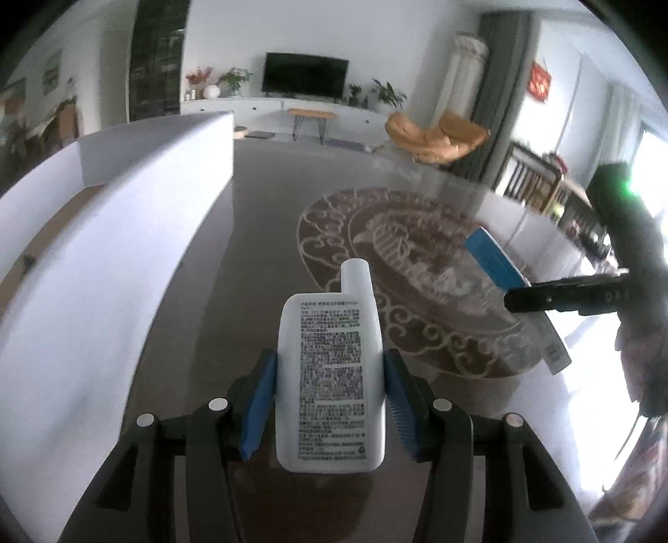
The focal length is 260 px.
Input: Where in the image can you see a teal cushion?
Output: not visible
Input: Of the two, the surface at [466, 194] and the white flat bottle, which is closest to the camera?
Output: white flat bottle
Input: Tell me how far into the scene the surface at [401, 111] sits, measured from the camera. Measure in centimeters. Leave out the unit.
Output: 230.3
